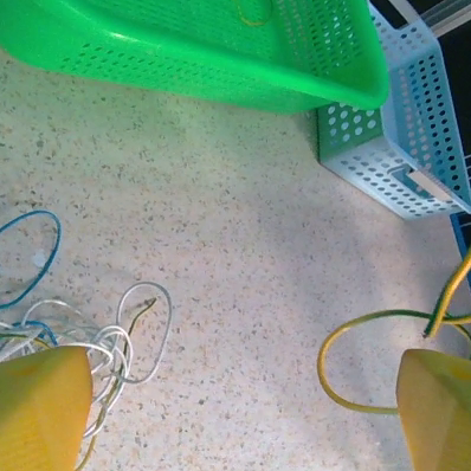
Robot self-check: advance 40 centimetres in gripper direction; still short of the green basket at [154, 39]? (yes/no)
no
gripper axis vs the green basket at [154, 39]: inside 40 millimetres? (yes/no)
no
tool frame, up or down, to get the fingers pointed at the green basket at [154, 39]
up
